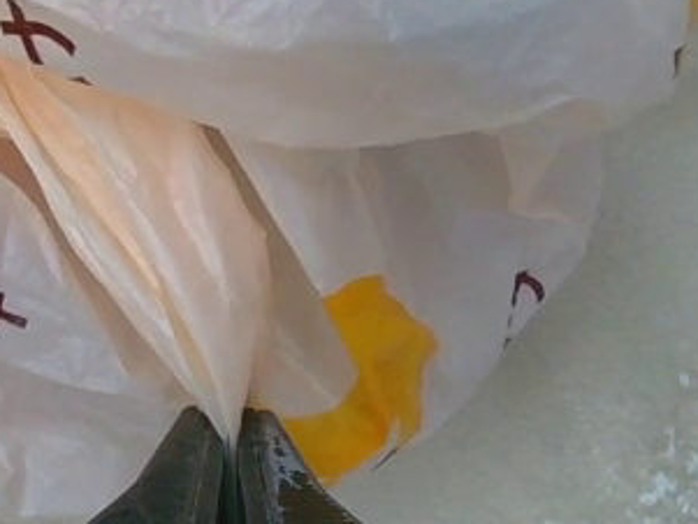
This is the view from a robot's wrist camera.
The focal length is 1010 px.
**Question:** What depth would a depth sensor at the camera report for the spot at pixel (12, 402)?
**Answer:** about 15.2 cm

**Question:** Which one is deeper in the image, the spot at pixel (659, 8) or the spot at pixel (455, 10)?
**Answer:** the spot at pixel (659, 8)

**Question:** dist the spot at pixel (659, 8) to the spot at pixel (404, 304)?
**Answer:** about 5.5 cm

**Question:** Let me know the depth of the spot at pixel (281, 270).
**Answer:** about 13.9 cm

**Question:** Need depth of the spot at pixel (19, 413) from the camera.
**Answer:** about 15.3 cm

**Question:** How far is the spot at pixel (281, 270) to the spot at pixel (19, 413)?
**Answer:** about 5.0 cm

**Question:** Distance of the spot at pixel (404, 304) from the lens?
**Answer:** about 15.3 cm

